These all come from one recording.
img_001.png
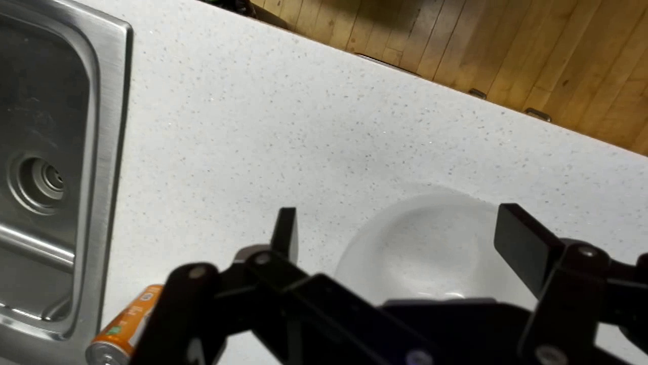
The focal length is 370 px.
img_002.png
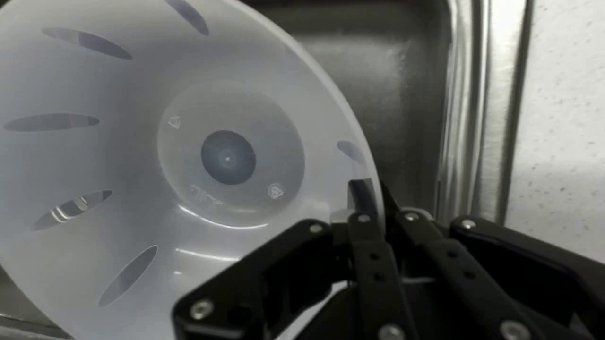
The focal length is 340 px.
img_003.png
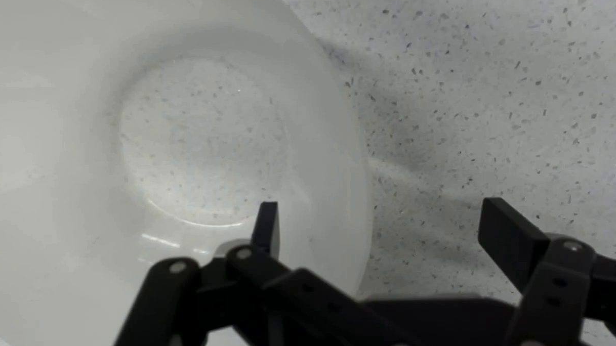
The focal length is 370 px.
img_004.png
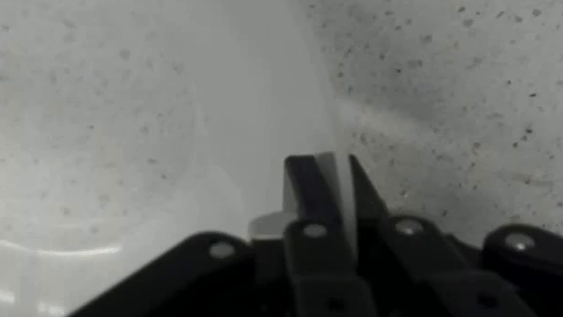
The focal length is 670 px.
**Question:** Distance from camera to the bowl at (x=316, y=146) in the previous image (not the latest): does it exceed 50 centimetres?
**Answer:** no

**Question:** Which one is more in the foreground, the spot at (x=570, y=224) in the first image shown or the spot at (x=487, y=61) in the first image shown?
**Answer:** the spot at (x=570, y=224) in the first image shown

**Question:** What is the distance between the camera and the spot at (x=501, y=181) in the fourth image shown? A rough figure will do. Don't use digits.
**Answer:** twenty-three centimetres

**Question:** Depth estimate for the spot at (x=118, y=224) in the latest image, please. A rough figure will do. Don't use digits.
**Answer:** twenty-four centimetres

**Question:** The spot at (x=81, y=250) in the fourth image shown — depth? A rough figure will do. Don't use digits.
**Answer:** twenty-four centimetres

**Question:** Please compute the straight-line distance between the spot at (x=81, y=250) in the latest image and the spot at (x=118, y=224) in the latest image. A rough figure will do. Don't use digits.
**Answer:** two centimetres

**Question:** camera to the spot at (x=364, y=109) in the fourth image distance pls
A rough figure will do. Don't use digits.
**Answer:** twenty-two centimetres

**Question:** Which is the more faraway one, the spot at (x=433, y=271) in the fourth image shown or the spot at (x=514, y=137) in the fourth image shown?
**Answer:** the spot at (x=514, y=137) in the fourth image shown

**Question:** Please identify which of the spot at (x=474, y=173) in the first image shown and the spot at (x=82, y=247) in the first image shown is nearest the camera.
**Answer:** the spot at (x=474, y=173) in the first image shown

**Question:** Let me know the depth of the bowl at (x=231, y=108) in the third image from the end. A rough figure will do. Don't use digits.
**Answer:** twenty-two centimetres

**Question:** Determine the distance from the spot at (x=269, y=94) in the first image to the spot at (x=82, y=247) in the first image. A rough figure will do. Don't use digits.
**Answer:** thirty-three centimetres

